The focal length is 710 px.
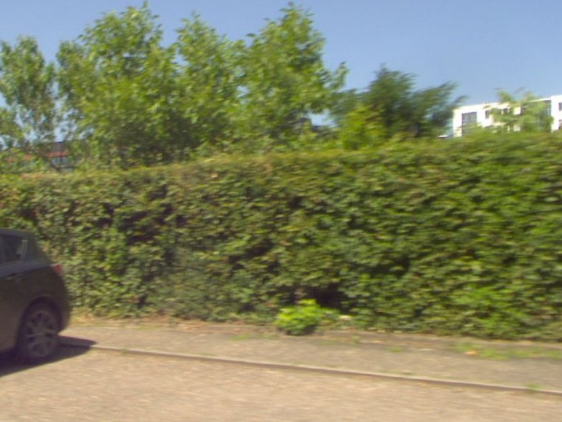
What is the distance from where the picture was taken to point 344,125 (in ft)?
31.2

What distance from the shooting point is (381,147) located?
914 centimetres

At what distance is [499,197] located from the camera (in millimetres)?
7869

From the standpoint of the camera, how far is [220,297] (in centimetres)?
926

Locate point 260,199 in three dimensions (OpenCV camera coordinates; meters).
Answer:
(-0.28, -0.14, 8.95)

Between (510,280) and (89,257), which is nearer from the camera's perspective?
(510,280)

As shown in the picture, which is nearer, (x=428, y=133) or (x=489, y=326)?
(x=489, y=326)

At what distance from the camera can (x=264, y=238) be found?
889 centimetres

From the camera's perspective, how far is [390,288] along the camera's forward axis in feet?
27.4

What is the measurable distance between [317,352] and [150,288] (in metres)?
3.04

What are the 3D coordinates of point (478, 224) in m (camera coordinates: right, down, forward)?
(2.01, 0.15, 8.03)

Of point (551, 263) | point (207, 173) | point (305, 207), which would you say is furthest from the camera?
point (207, 173)

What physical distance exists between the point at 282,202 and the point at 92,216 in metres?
2.93

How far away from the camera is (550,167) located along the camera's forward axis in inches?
305

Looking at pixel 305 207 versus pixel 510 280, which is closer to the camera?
pixel 510 280

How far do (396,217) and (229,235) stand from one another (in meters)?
2.27

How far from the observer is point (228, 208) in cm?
908

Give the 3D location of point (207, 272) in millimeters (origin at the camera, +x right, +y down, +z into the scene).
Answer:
(-976, 771, 9336)

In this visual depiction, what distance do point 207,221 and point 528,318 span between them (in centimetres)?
384

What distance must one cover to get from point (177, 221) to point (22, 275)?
4007 mm

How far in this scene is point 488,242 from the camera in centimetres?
795

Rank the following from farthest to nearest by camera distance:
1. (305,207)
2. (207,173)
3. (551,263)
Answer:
1. (207,173)
2. (305,207)
3. (551,263)

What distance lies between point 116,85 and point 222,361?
4815 mm
